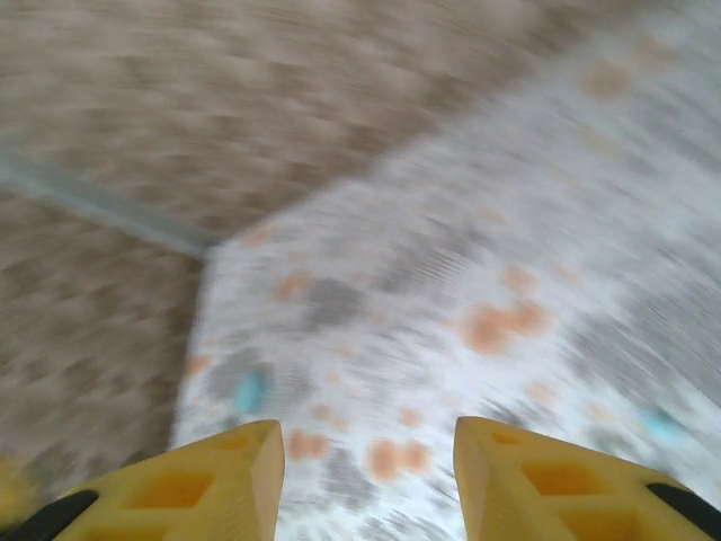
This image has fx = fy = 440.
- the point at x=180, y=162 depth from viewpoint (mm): 747
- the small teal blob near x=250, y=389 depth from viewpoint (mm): 664
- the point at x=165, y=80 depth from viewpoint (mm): 581
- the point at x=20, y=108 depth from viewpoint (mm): 654
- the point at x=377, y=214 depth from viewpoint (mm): 595
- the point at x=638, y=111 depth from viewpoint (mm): 388
